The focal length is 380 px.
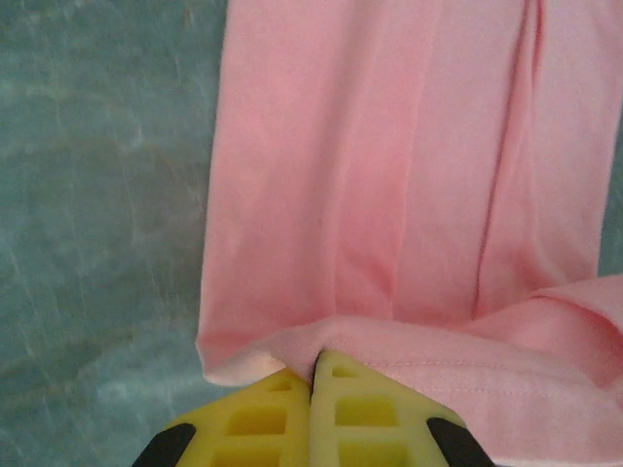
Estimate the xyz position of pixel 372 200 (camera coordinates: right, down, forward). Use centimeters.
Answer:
(3.2, -1.6, 18.7)

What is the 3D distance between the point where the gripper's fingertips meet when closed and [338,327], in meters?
0.014

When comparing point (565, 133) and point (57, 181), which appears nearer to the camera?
point (57, 181)

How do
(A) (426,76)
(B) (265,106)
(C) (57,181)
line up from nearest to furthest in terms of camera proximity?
(C) (57,181), (B) (265,106), (A) (426,76)

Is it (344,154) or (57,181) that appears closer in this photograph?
(57,181)

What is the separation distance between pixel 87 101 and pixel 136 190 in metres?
0.037

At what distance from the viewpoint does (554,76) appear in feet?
0.700

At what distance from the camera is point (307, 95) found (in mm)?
171

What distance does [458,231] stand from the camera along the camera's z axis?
0.206m

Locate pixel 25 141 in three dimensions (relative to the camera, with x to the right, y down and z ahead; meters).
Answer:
(-0.104, -0.034, 0.140)

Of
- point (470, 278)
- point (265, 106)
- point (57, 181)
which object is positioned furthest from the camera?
point (470, 278)

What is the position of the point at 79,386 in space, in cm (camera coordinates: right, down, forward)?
(-9.4, 6.3, 15.7)

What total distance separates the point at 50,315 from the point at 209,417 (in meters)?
0.120

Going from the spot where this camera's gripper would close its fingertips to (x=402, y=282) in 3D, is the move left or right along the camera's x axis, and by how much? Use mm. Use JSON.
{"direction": "right", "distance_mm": 48}

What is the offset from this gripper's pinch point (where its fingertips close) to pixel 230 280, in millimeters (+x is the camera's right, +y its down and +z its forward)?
(-35, -14, 75)

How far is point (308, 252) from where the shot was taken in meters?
0.176

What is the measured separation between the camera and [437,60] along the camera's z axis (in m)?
0.190

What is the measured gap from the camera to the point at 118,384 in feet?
0.531

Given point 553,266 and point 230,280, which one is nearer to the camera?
point 230,280

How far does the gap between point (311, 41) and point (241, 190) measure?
0.073m

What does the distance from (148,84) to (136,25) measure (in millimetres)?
22

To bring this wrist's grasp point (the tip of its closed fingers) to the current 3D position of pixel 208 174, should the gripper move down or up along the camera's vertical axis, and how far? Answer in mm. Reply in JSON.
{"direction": "up", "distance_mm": 60}

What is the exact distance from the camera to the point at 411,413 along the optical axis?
0.214 ft

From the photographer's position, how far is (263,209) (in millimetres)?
170

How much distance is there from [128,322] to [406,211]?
0.139 metres

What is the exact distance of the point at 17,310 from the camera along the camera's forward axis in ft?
0.480

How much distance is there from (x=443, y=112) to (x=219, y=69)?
112mm
